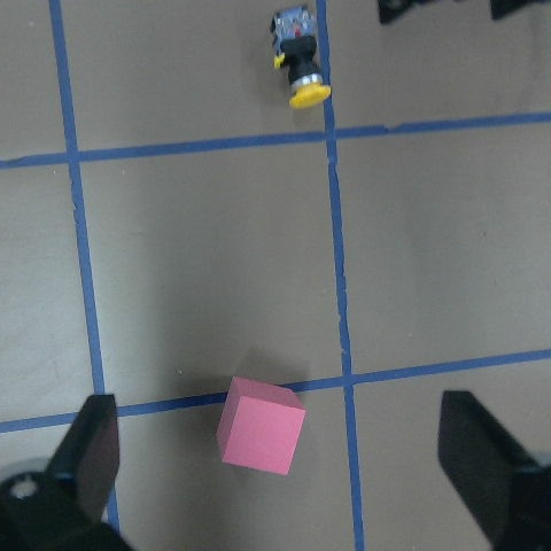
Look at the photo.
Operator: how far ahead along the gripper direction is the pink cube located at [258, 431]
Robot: 10.6 inches.
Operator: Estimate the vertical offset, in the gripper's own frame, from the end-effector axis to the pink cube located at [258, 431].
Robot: Down: 6.0 inches.
